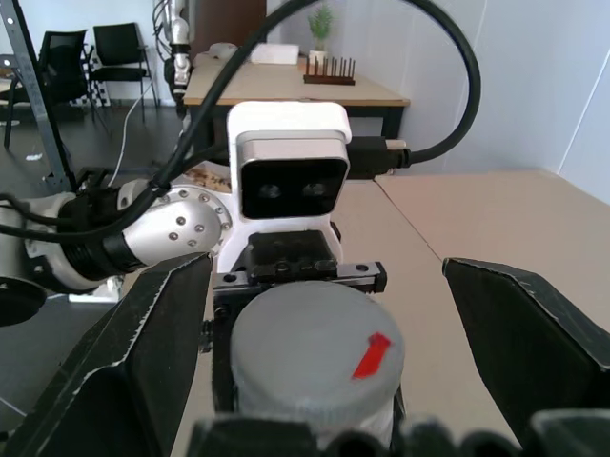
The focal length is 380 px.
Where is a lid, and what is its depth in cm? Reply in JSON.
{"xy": [316, 346], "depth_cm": 8.9}
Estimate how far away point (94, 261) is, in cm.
23.1
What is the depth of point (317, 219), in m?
0.16
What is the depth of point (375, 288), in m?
0.16
